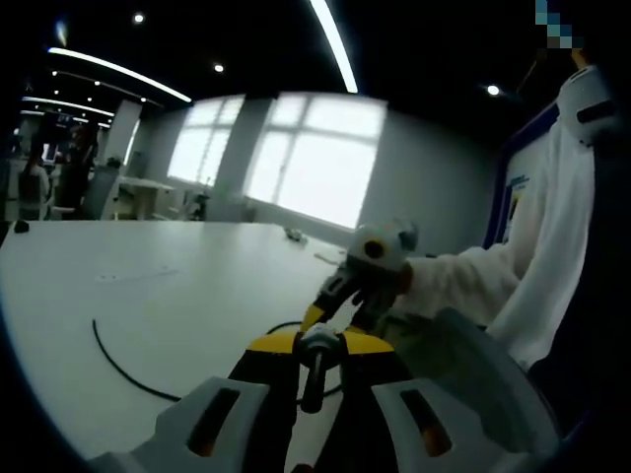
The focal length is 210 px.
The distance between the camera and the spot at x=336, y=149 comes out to 249.5 centimeters.
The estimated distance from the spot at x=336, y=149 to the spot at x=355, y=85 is 89.6 centimeters.
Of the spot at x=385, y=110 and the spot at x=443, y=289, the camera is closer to the spot at x=443, y=289.
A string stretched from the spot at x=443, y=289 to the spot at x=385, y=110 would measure 271.7 centimeters.
